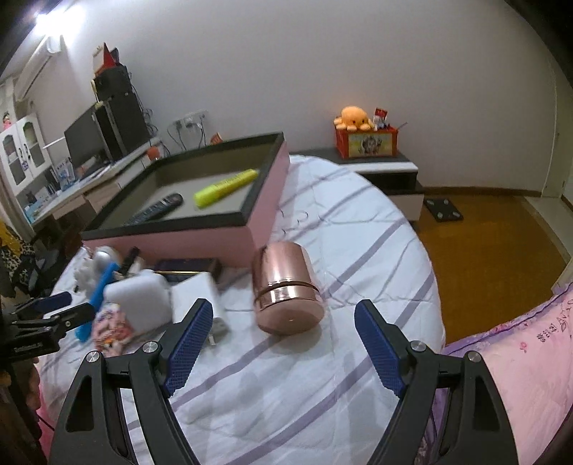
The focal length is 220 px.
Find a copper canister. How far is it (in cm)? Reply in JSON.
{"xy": [287, 302], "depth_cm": 12.1}
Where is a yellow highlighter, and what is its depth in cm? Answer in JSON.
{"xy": [213, 192], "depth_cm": 28.9}
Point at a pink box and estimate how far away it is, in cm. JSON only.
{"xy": [229, 230], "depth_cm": 17.1}
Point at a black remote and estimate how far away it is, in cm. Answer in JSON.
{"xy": [160, 209], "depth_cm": 29.1}
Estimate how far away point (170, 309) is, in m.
0.16
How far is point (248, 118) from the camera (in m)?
1.12
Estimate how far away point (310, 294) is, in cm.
12.6
